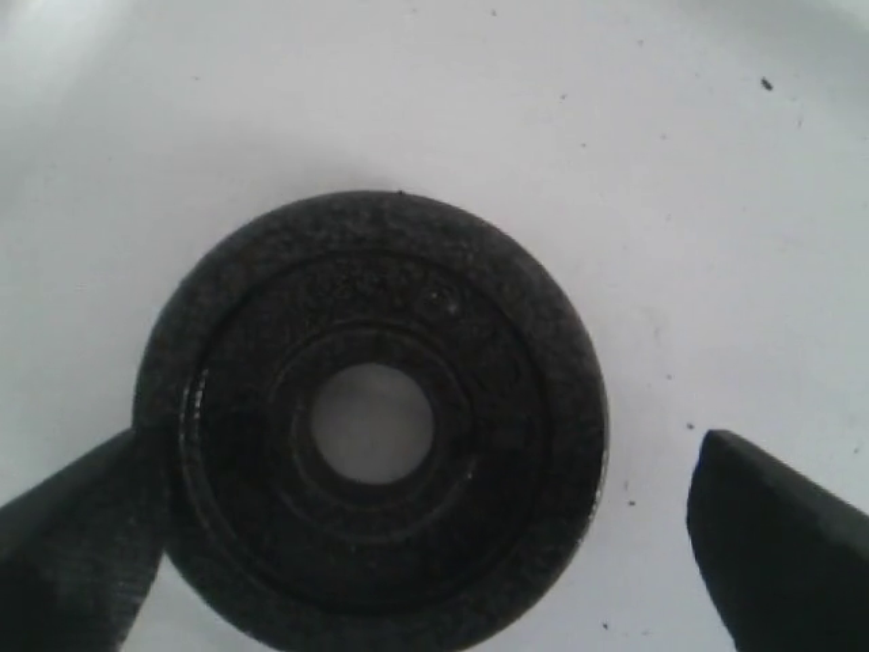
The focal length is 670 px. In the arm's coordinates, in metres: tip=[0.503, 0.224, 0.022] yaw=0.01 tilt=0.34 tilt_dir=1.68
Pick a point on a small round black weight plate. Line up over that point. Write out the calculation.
Small round black weight plate: at (462, 341)
Where the gripper would land: (430, 456)
Error right in the image ≈ 0.006 m
Error up in the image ≈ 0.023 m
Image right, in the arm's axes = (cos(yaw), sin(yaw)) = (cos(0.01), sin(0.01)) = (1.000, 0.010)
Image up, in the arm's axes = (-sin(yaw), cos(yaw)) = (-0.010, 1.000)
Move = error right * image right + error up * image up = 0.006 * (1.000, 0.010) + 0.023 * (-0.010, 1.000) = (0.006, 0.023) m
New position = tip + move = (0.503, 0.224) + (0.006, 0.023) = (0.509, 0.247) m
Distance to move = sqrt(0.006^2 + 0.023^2) = 0.024 m
Lined up before the move (within 0.02 m)? 0.024 >= 0.02, so no
